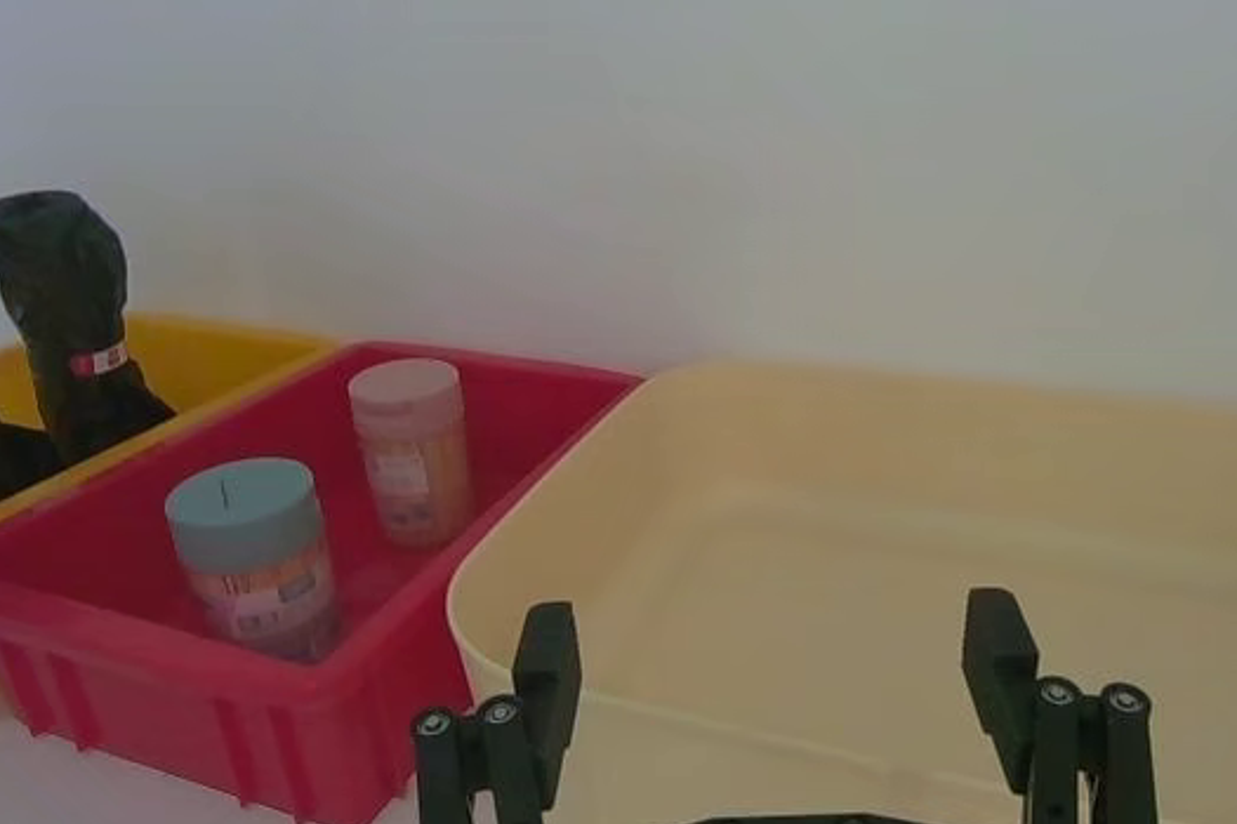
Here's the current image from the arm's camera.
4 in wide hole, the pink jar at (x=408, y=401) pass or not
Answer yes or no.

Yes

